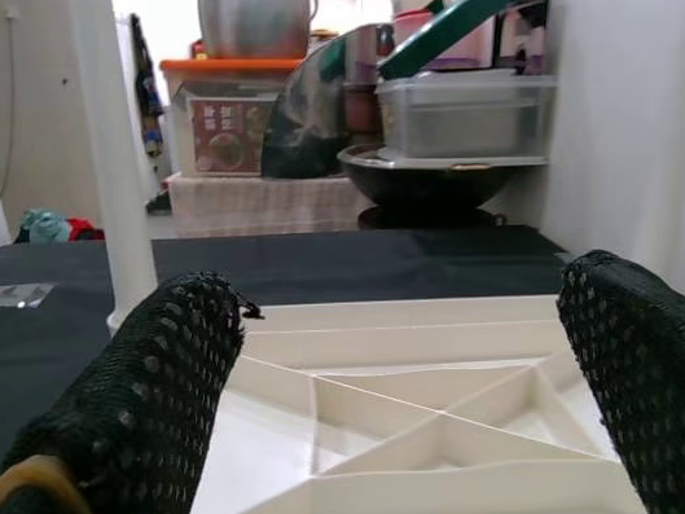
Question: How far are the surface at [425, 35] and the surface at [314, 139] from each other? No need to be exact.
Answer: 0.43 m.

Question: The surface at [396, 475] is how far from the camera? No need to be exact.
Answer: 0.26 m.

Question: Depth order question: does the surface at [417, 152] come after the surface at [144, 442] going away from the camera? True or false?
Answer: True.

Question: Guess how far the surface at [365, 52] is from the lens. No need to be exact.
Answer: 1.17 m.

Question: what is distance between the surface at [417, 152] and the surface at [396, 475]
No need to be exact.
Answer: 0.68 m.

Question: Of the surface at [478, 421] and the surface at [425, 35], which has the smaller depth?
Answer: The surface at [478, 421].

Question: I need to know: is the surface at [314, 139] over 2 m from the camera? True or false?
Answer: False.

